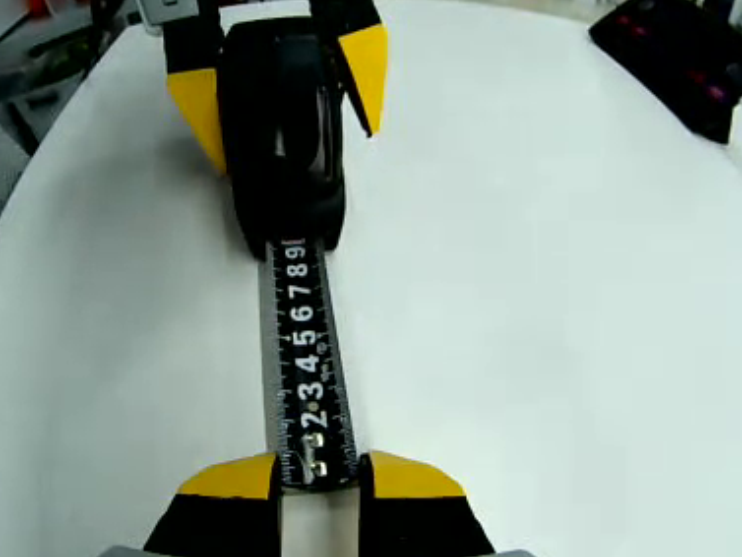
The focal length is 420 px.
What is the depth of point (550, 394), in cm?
13.9
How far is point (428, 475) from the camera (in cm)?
8.6
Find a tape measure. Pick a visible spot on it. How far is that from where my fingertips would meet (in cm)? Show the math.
Where the fingertips would meet: pixel (332, 440), depth ≈ 12.5 cm
Tape measure: pixel (309, 416), depth ≈ 12.6 cm
Forward = object depth - fingertip depth = 12.6 - 12.5 = 0.1 cm
Right of the fingertips ≈ -0.7 cm
Down from the fingertips ≈ -0.9 cm
Straight-line distance = √(forward² + right² + down²) = √(0.1² + (-0.7)² + (-0.9)²) = 1.1 cm
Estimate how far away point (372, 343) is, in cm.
15.6
